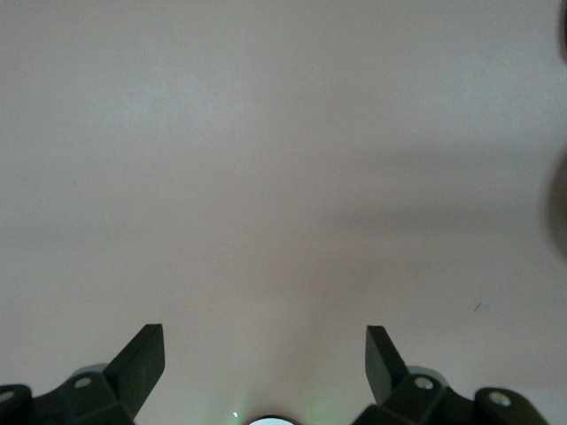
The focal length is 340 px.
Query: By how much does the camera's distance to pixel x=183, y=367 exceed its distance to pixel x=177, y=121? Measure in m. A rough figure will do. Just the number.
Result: 0.12
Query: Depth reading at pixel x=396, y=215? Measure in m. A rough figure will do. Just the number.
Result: 0.58
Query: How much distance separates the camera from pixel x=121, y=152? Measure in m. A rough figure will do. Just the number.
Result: 0.57
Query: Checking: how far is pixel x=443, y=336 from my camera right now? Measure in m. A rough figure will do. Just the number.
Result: 0.64
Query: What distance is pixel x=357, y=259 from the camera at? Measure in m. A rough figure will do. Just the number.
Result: 0.61
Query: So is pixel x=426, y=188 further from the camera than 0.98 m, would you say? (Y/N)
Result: N
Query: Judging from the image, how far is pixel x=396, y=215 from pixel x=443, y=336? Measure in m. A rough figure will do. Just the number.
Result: 0.26
